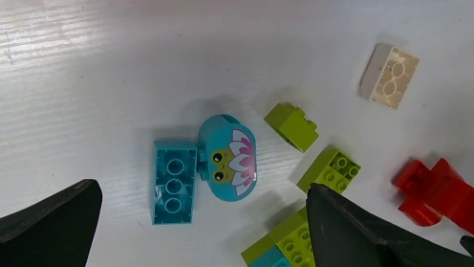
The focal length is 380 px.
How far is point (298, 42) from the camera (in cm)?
30.1
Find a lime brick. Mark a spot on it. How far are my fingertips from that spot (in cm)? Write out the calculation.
Where the fingertips would meet: at (198, 190), depth ~ 14.9 cm
Lime brick: at (287, 120), depth ~ 28.8 cm
Ahead = object depth - fingertip depth = 28.8 - 14.9 = 13.9 cm
Right of the fingertips ~ 6.2 cm
Down from the fingertips ~ -3.8 cm
Straight-line distance = sqrt(ahead**2 + right**2 + down**2) = sqrt(13.9**2 + 6.2**2 + (-3.8)**2) = 15.7 cm
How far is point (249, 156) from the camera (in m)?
0.29
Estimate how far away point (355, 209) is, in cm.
11.1
